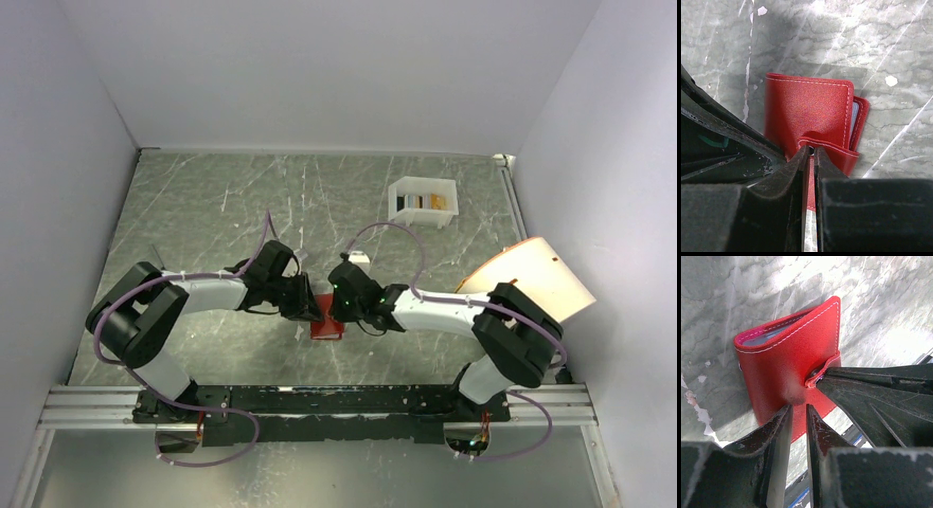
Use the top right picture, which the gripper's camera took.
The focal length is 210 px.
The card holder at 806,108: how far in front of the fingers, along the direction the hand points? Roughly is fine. about 0.02 m
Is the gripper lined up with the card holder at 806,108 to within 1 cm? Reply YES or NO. NO
